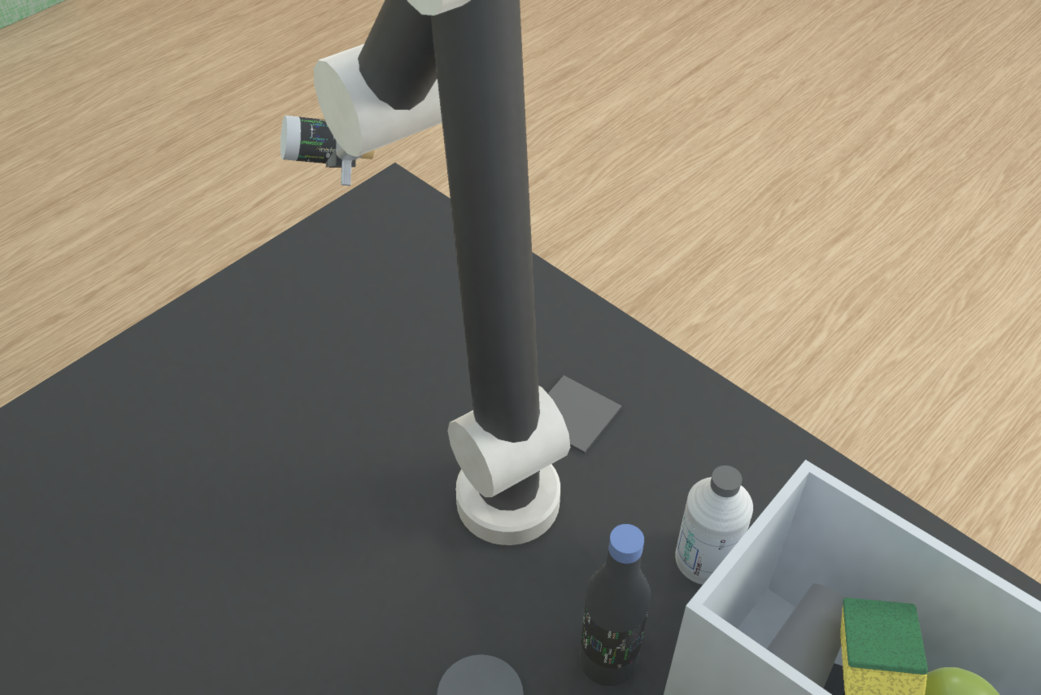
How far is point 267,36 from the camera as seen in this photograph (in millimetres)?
3023

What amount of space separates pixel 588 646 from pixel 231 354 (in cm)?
61.3

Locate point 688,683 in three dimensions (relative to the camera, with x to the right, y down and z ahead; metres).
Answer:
(0.155, 0.310, 1.035)

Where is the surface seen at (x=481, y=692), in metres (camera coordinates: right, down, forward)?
(-0.040, 0.346, 1.127)

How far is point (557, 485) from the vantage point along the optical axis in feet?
4.126

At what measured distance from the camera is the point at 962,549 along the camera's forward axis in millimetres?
1249

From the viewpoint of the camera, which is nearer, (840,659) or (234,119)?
(840,659)

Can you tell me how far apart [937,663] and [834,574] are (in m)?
0.126

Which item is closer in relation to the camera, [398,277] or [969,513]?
[398,277]

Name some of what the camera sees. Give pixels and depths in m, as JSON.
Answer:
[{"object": "cup", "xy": [812, 634], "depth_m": 1.019}, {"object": "bottle", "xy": [712, 522], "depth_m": 1.135}]

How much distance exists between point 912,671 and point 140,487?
2.793 ft

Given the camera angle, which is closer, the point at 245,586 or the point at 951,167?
the point at 245,586

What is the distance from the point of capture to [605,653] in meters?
1.085

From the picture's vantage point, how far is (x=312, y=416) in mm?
1362

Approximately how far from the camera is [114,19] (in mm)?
3068

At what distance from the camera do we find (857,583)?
109.9 cm

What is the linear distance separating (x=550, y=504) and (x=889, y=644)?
411 millimetres

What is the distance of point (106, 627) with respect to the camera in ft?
3.846
